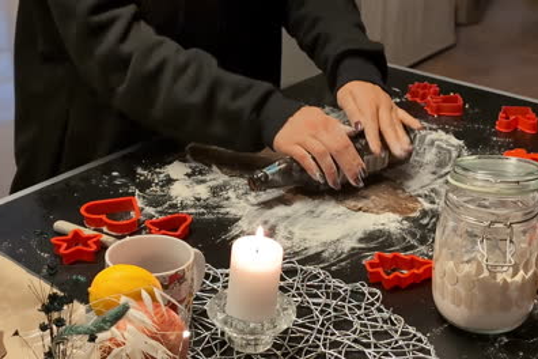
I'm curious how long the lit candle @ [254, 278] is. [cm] That's around 9.6 centimeters.
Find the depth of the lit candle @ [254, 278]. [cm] Close to 127.9 centimeters.
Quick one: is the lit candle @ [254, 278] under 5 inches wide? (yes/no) Yes
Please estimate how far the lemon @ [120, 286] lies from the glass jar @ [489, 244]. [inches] It comes to 15.5 inches.
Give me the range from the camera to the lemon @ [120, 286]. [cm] Roughly 120.2 centimeters from the viewpoint.
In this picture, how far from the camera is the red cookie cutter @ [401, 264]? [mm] Roughly 1500 millimeters.
